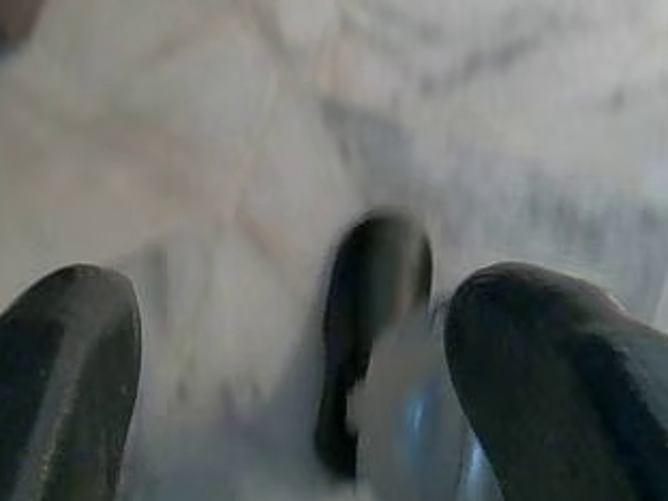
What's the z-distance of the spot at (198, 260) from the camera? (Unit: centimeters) 63.3 centimeters.
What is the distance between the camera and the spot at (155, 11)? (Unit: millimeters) 625 millimeters.
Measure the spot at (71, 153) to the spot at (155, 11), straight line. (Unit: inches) 4.7 inches.
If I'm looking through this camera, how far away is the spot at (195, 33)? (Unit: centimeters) 62.9 centimeters.
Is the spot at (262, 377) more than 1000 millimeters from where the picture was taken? No.
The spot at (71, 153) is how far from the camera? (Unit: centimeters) 62.3 centimeters.
